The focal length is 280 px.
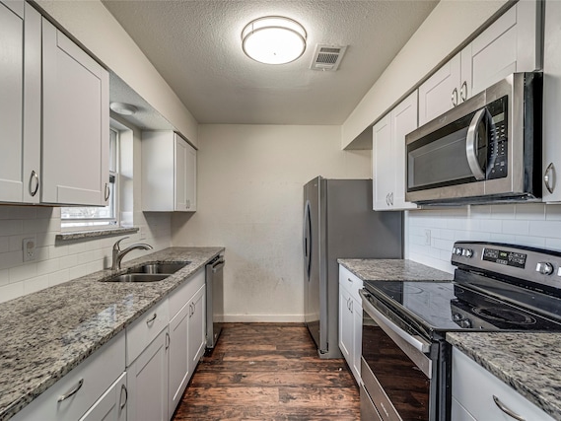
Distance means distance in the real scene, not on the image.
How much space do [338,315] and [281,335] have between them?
0.84 meters

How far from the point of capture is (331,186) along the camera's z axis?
2599mm

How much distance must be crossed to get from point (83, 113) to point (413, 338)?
1.79 m

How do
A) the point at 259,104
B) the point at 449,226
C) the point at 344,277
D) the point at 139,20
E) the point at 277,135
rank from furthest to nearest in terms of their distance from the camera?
the point at 277,135
the point at 259,104
the point at 344,277
the point at 449,226
the point at 139,20

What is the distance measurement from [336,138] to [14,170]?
3159 mm

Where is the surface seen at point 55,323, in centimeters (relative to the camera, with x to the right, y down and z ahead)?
(-84, 42, 104)

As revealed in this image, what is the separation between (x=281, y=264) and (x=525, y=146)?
2823 millimetres

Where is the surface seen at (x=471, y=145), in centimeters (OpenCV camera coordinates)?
(78, -27, 117)

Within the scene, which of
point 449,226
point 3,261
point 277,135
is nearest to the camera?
point 3,261

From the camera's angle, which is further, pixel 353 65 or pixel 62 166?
pixel 353 65

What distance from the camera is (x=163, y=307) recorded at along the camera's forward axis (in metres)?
1.59

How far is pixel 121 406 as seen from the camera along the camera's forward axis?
112 centimetres

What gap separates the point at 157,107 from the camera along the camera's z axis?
7.25 ft

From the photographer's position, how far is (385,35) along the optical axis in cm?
179

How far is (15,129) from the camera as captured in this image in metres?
1.00

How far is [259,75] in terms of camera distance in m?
2.27

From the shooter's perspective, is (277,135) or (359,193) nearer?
(359,193)

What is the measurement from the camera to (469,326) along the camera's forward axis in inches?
42.3

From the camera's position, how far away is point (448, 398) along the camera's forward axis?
1.03m

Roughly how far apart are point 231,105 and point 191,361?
236 centimetres

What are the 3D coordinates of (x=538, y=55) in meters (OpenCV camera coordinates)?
(0.91, -0.55, 1.02)

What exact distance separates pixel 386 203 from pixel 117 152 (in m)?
2.45

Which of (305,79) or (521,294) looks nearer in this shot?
(521,294)
